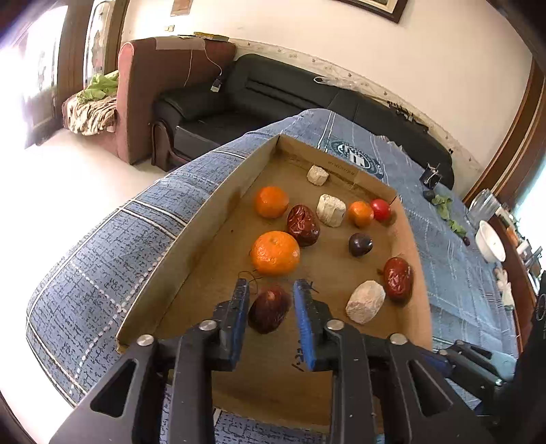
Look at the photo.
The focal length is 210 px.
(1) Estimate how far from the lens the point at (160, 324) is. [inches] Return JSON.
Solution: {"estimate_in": 4.4}
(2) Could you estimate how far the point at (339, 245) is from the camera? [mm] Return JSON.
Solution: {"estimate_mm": 210}
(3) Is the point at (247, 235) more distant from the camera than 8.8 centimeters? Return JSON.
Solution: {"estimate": true}
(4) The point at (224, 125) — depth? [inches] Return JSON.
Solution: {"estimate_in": 45.4}
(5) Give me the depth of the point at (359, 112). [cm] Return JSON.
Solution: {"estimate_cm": 114.2}
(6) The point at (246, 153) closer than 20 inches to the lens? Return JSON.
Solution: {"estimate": true}
